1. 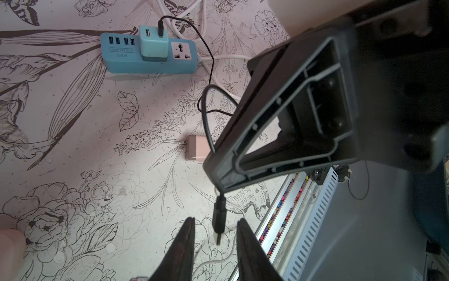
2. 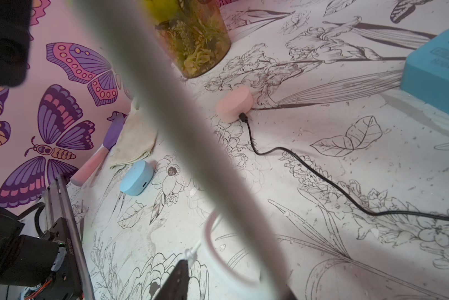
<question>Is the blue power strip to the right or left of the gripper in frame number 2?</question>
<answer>right</answer>
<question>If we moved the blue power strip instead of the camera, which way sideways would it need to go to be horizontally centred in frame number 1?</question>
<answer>right</answer>
